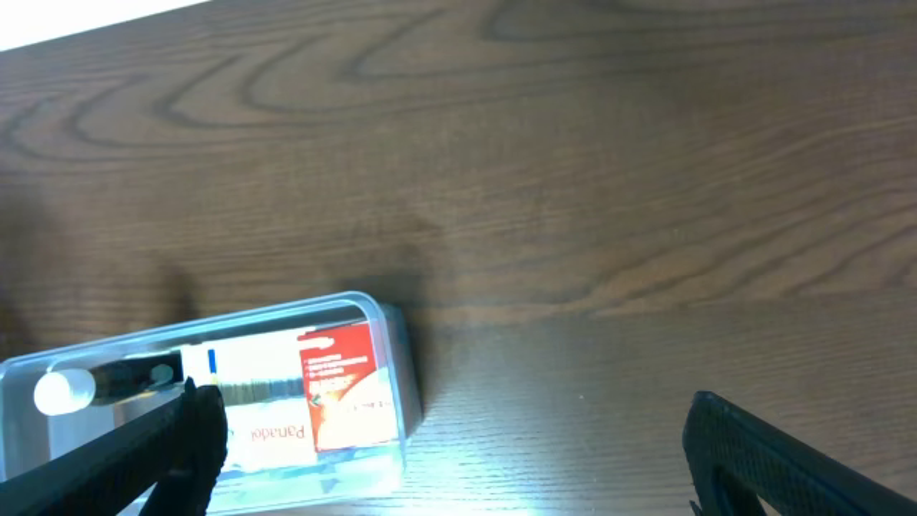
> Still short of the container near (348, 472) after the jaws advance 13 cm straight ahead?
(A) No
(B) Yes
(B)
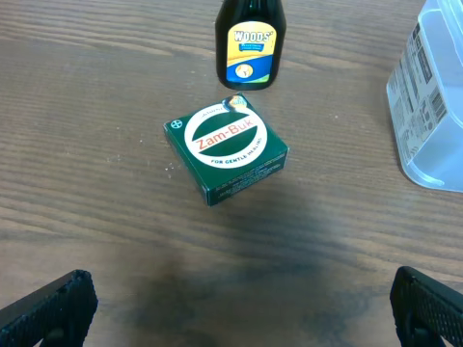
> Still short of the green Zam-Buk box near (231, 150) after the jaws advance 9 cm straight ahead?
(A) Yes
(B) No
(A)
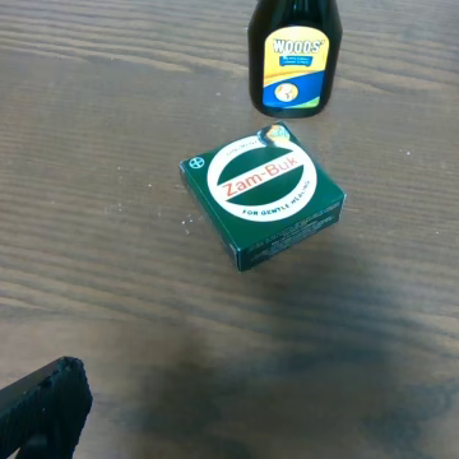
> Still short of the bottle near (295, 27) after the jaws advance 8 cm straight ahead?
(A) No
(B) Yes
(B)
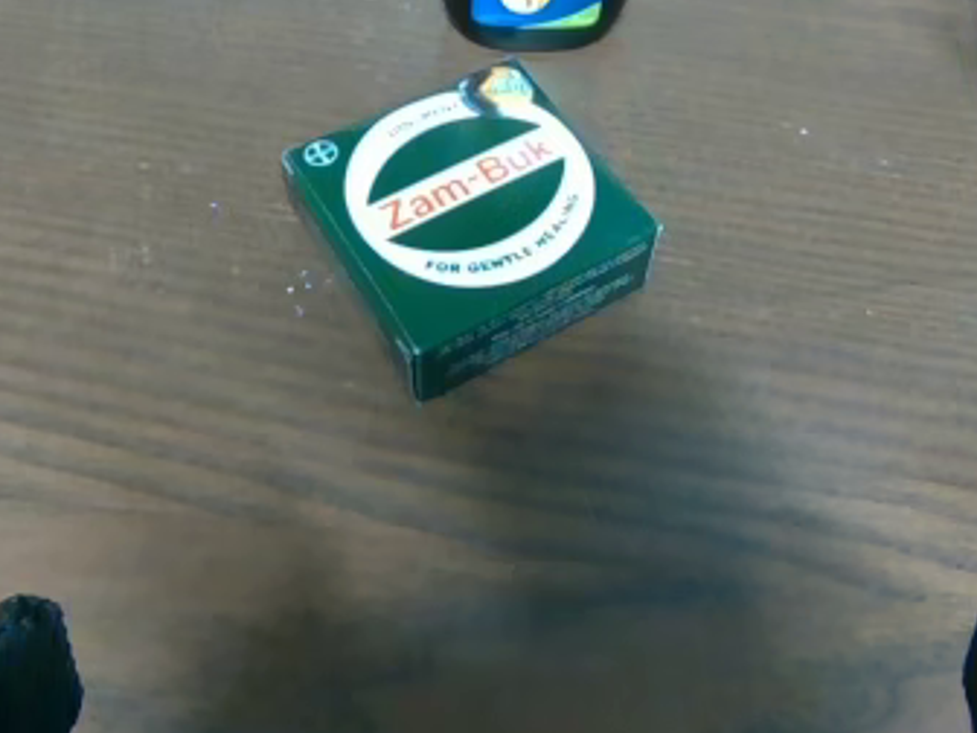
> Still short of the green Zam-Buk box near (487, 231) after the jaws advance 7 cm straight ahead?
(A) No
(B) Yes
(B)
